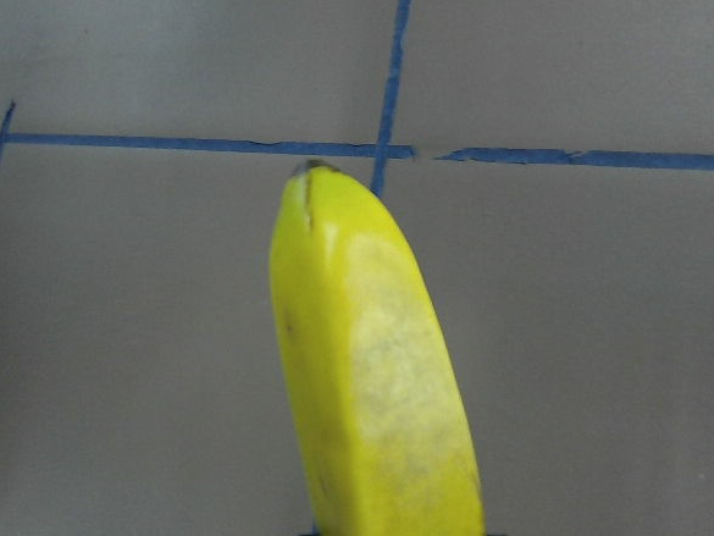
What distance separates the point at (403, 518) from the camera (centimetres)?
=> 11.5
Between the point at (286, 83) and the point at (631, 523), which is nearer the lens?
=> point at (631, 523)
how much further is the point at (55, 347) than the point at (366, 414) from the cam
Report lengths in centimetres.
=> 36.6
